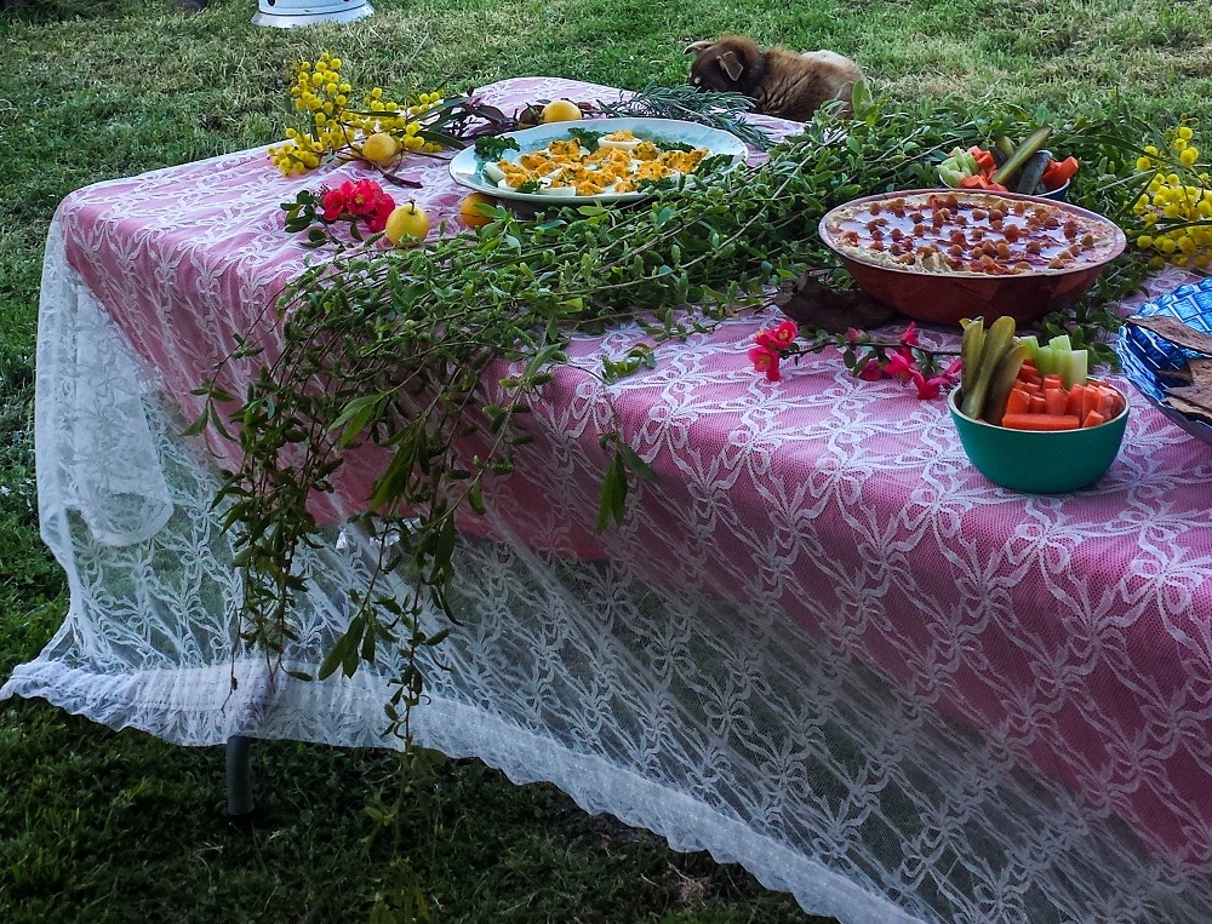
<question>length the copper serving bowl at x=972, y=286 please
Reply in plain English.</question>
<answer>From one end to the other, the copper serving bowl at x=972, y=286 is roughly 26 cm.</answer>
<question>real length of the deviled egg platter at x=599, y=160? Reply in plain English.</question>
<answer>In real life, the deviled egg platter at x=599, y=160 is about 38 cm long.</answer>
